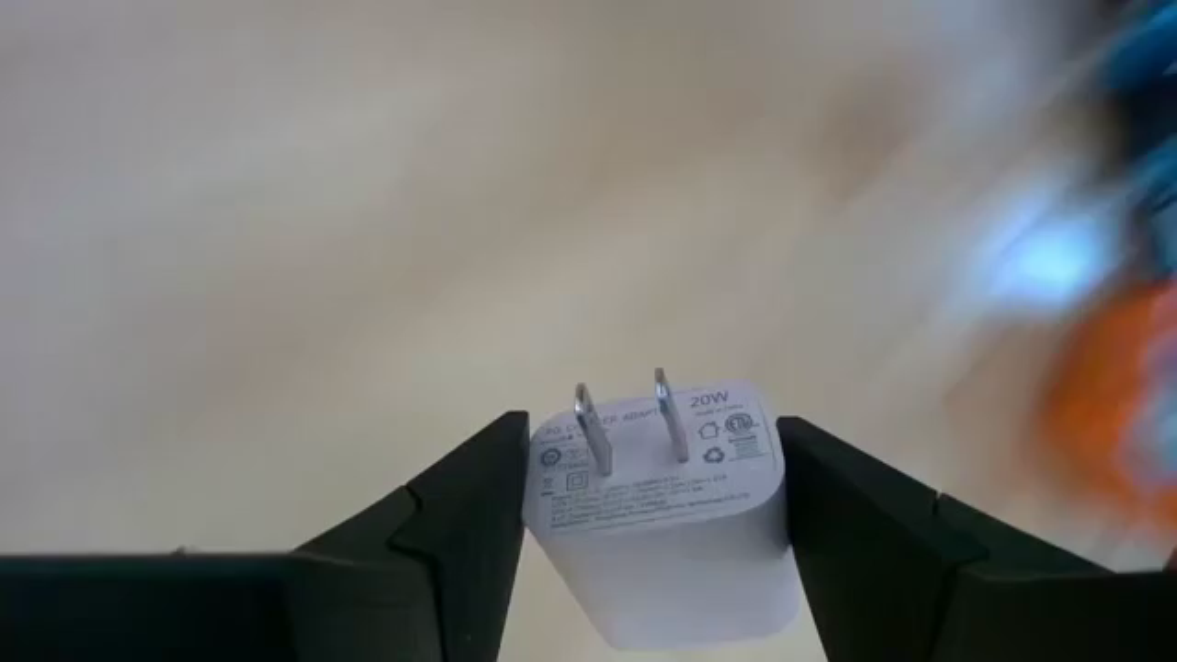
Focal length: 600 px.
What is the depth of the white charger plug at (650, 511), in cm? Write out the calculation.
Physical size: about 3.9 cm
Opposite edges: (530, 527), (783, 494)
Apparent size = sqrt((783 - 530)^2 + (527 - 494)^2) = 255 px
Distance from the camera = focal length * physical size / apparent size = 600 * 3.9 / 255 = 9.2 cm
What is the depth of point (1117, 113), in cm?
43.1
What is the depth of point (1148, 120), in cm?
44.2
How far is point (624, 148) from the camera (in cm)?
23.5
